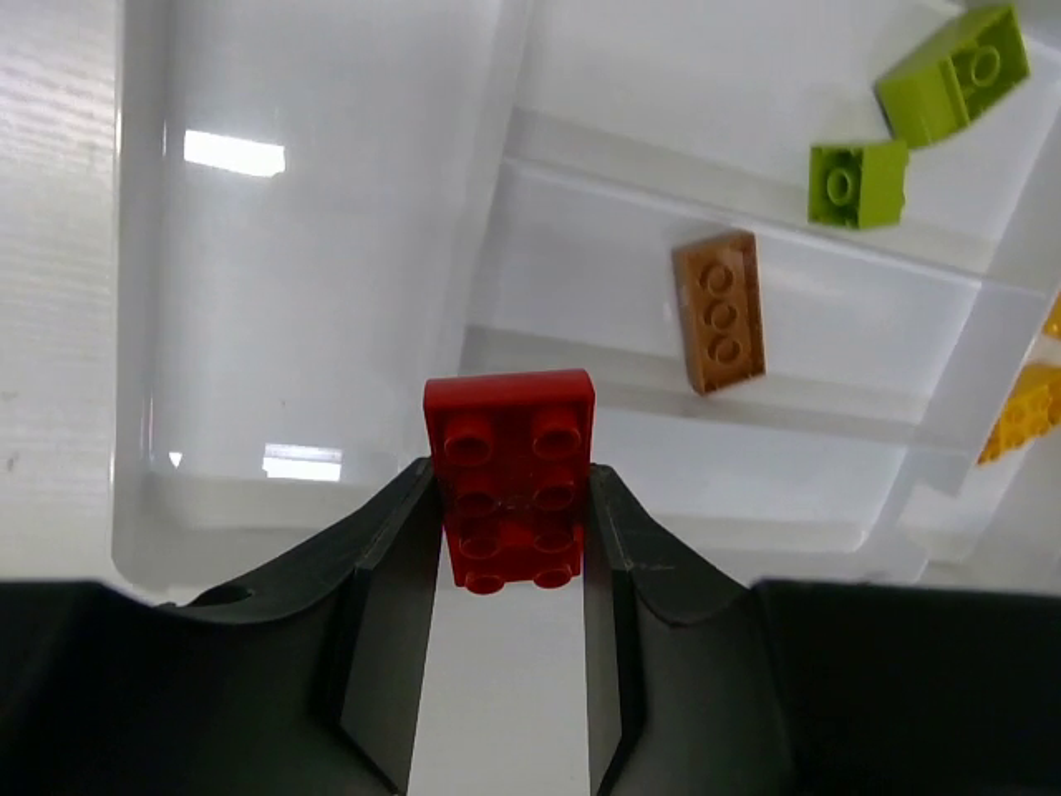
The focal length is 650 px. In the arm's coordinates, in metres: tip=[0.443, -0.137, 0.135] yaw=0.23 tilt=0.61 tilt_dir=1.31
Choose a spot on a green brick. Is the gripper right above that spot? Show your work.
Green brick: at (970, 65)
Going straight down, the gripper lands at: (504, 476)
Gap right in the image ≈ 0.211 m
Gap up in the image ≈ 0.105 m
Image right, in the arm's axes = (cos(yaw), sin(yaw)) = (cos(0.23), sin(0.23)) = (0.974, 0.228)
Image up, in the arm's axes = (-sin(yaw), cos(yaw)) = (-0.228, 0.974)
Move = gap right × image right + gap up × image up = 0.211 × (0.974, 0.228) + 0.105 × (-0.228, 0.974) = (0.182, 0.150) m
New position = tip + move = (0.443, -0.137) + (0.182, 0.150) = (0.625, 0.013) m
Distance to move = √(0.182² + 0.150²) = 0.236 m
Lined up (within 0.02 m)? 0.236 ≥ 0.02, so no
